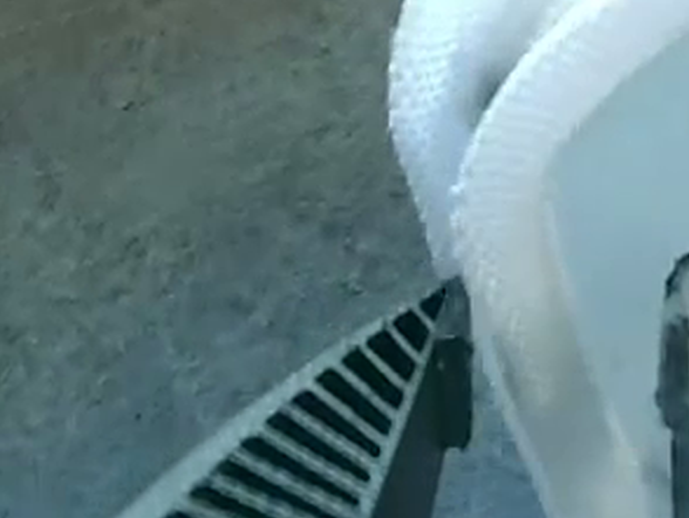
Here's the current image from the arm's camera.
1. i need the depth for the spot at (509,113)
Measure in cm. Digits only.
11
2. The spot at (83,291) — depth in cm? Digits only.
37
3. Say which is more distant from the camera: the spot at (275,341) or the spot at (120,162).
spot at (120,162)
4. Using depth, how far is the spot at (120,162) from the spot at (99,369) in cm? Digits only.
9
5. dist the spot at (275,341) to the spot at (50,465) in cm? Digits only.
7
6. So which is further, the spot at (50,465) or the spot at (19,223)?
spot at (19,223)
